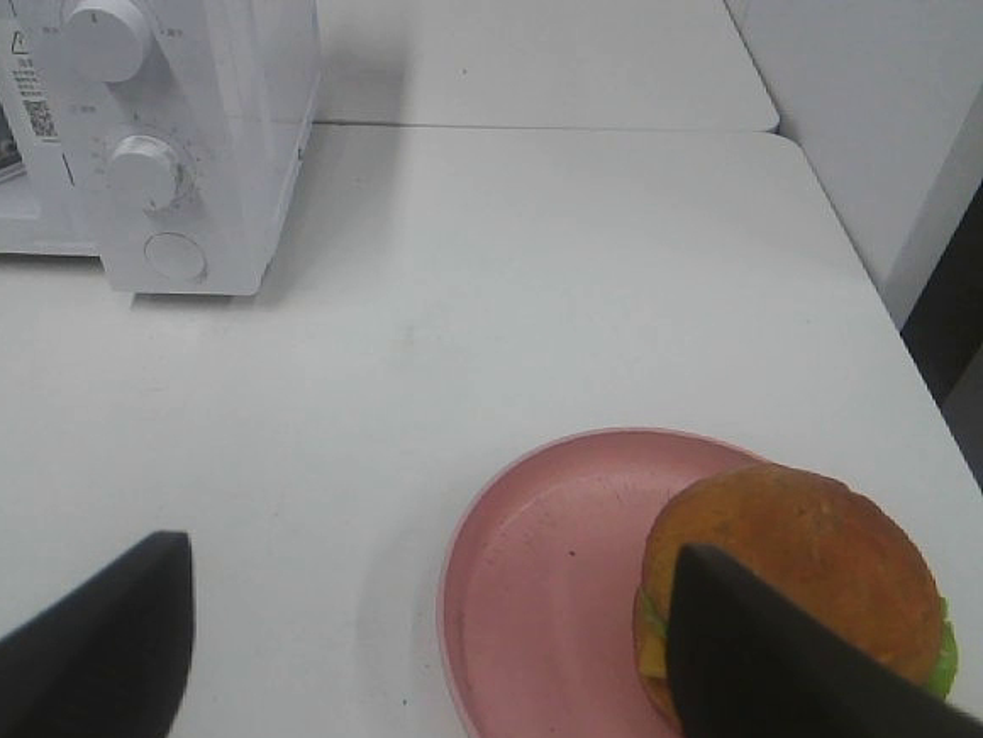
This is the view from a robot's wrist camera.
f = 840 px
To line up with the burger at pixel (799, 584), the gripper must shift right.
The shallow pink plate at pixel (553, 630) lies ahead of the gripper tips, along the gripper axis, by 19.9 centimeters.
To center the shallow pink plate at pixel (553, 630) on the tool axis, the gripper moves 5.2 centimeters right and 15.9 centimeters down.
